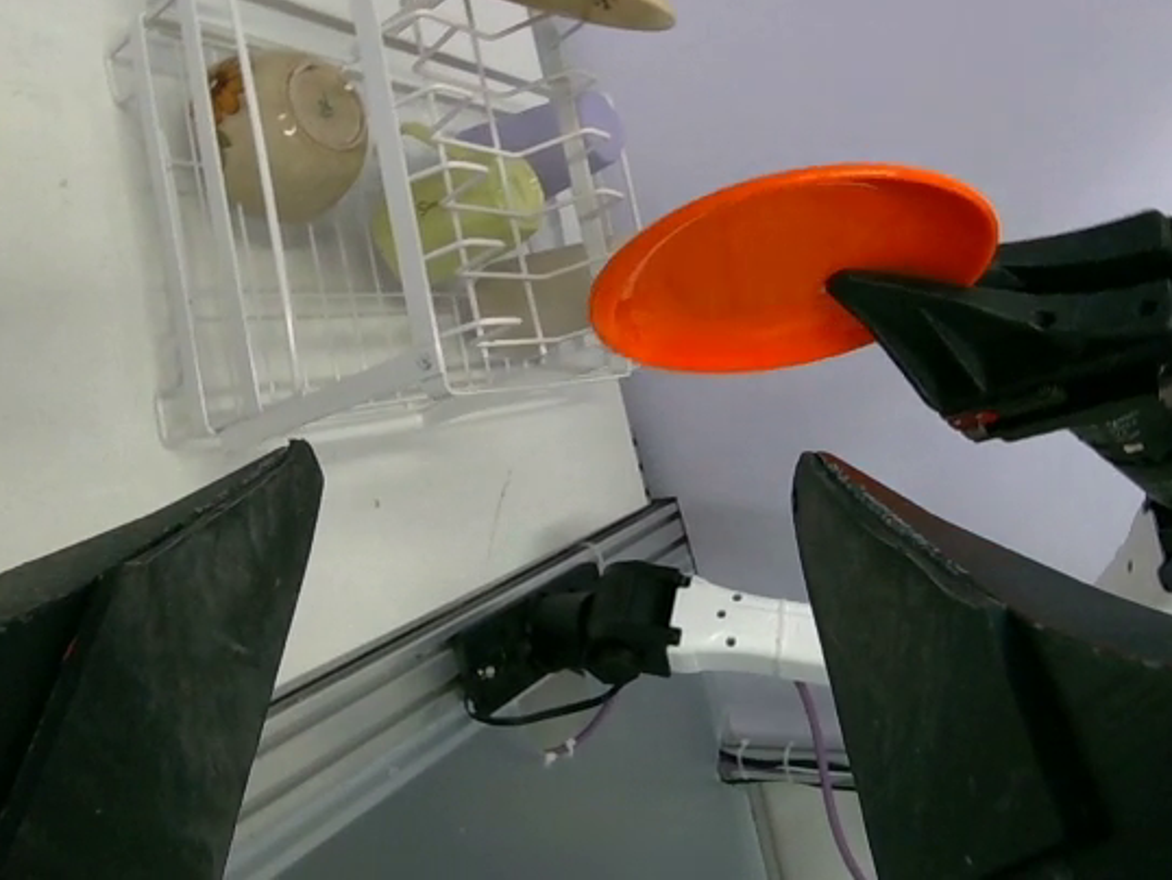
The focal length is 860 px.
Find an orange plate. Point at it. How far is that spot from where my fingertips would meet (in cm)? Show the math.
Where the fingertips would meet: at (553, 464), depth ≈ 14.9 cm
Orange plate: at (717, 290), depth ≈ 33.5 cm
Ahead = object depth − fingertip depth = 33.5 − 14.9 = 18.6 cm
Right of the fingertips ≈ 5.7 cm
Down from the fingertips ≈ -4.6 cm
Straight-line distance = √(ahead² + right² + down²) = √(18.6² + 5.7² + (-4.6)²) = 20.0 cm
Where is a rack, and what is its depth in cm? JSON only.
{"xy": [332, 340], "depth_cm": 64.2}
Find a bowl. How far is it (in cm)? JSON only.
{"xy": [308, 101], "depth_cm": 53.2}
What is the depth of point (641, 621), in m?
0.650
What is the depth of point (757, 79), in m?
0.883
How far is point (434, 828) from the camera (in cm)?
62.1
